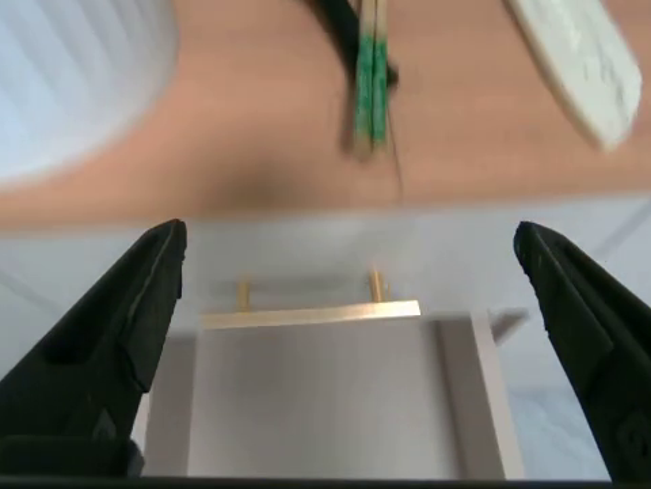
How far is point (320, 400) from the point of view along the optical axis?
1.788 feet

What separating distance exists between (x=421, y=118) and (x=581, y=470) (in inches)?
34.42

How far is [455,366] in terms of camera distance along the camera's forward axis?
1.719ft

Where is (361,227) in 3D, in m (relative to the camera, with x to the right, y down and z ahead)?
(0.018, -0.009, 0.226)

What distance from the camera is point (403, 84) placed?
0.245 m

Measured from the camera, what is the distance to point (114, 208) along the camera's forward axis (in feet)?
0.673

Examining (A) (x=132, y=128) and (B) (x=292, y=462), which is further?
(B) (x=292, y=462)

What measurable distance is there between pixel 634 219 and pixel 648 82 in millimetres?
77

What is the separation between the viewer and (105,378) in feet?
0.259

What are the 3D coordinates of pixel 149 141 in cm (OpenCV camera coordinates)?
(-8.8, -5.2, 22.2)

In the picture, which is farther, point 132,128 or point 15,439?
point 132,128

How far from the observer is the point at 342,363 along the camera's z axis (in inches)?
21.85

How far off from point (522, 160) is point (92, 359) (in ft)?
0.686

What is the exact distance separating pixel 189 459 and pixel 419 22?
1.664 feet

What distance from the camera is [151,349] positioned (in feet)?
0.320

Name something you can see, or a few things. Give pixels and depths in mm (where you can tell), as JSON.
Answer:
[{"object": "knife", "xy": [581, 55], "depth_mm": 245}, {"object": "holder", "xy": [11, 82]}, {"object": "chopsticks", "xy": [366, 82], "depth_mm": 216}]

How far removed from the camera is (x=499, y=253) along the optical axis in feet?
0.902

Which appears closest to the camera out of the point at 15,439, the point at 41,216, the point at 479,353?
the point at 15,439
